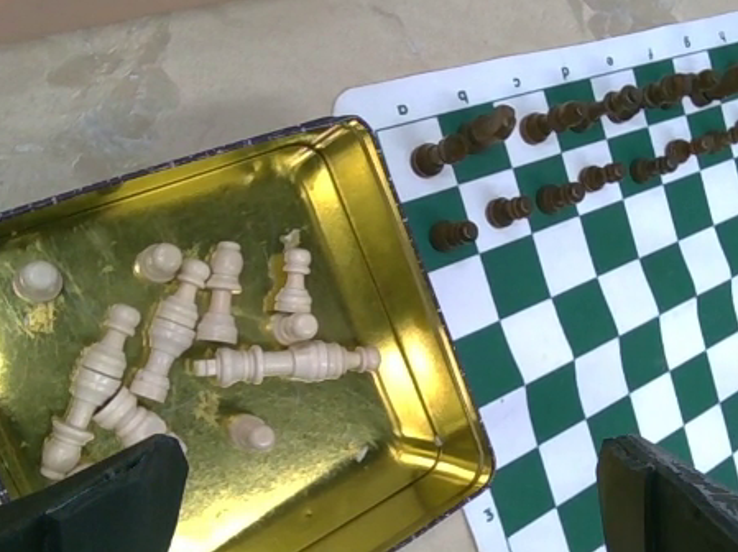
How much more forward travel do the fingers need to be level with the gold tin at (301, 510) (cm)? Round it.
=> 7 centimeters or so.
How far left or right of the fingertips is the gold tin at (301, 510) (cm)? Round it.
=> I'd say 5 centimeters left.
